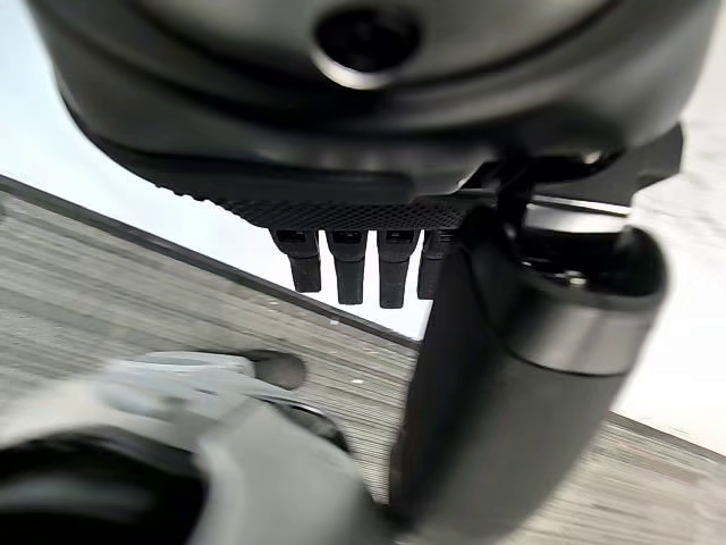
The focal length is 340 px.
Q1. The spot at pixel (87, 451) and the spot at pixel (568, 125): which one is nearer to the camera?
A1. the spot at pixel (568, 125)

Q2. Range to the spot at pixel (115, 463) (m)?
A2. 0.129 meters

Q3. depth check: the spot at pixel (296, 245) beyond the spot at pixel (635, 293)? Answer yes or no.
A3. yes

